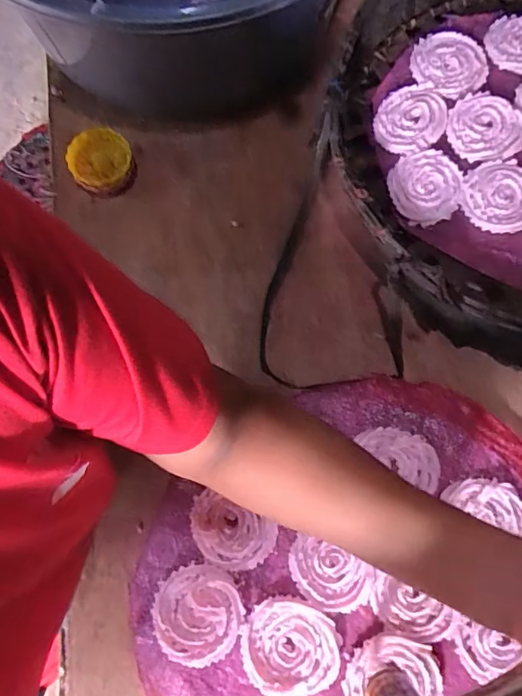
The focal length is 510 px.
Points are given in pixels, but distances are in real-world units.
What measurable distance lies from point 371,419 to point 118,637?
28.5cm

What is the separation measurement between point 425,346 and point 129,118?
39.8 centimetres

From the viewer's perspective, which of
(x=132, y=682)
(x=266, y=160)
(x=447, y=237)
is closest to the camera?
(x=132, y=682)

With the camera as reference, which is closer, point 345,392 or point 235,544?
point 235,544

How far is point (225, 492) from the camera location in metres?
0.378

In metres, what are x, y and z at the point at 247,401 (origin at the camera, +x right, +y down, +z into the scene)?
(-0.010, 0.039, 0.368)

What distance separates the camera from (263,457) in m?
0.358

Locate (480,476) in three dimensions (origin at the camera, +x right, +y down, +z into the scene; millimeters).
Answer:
(199, 116, 464)

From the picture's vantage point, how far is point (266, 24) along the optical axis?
20.25 inches

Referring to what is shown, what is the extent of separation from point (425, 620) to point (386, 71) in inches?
20.94

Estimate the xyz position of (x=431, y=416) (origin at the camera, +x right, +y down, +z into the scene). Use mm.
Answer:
(157, 63, 472)

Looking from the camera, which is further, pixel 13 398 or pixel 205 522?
pixel 205 522

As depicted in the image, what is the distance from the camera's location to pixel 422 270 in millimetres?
428

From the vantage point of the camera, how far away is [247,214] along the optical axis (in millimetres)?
526

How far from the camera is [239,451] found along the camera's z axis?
0.357m

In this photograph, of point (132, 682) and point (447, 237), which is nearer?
point (132, 682)

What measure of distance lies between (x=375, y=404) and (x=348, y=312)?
0.094 m

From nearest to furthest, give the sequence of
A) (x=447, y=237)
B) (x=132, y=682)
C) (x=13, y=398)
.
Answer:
(x=13, y=398) → (x=132, y=682) → (x=447, y=237)

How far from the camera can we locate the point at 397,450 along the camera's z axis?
1.512 feet

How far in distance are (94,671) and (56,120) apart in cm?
54.2

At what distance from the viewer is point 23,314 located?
0.210 m

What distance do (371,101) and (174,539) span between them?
1.515 feet

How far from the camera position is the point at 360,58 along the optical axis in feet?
1.784
